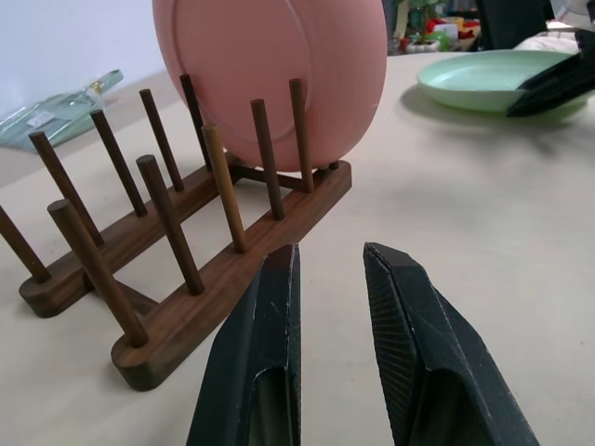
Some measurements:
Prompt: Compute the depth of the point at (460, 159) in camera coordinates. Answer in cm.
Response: 31.0

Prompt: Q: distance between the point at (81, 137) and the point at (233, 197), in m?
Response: 0.390

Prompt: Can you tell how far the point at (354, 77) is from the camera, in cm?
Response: 21.9

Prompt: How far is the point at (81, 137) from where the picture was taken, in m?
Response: 0.479

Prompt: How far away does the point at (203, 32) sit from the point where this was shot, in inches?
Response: 9.8

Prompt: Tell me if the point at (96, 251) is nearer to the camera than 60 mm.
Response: No.

